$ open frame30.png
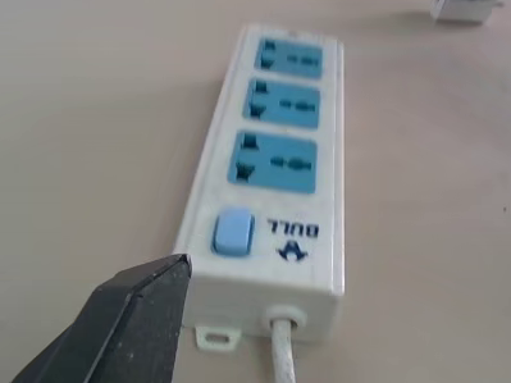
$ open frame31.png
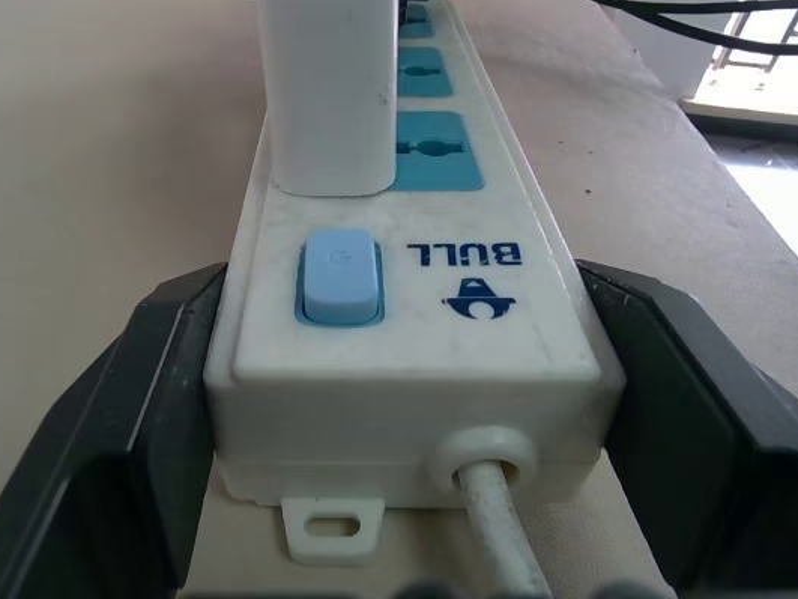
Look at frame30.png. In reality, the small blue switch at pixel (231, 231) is 12 millimetres wide.
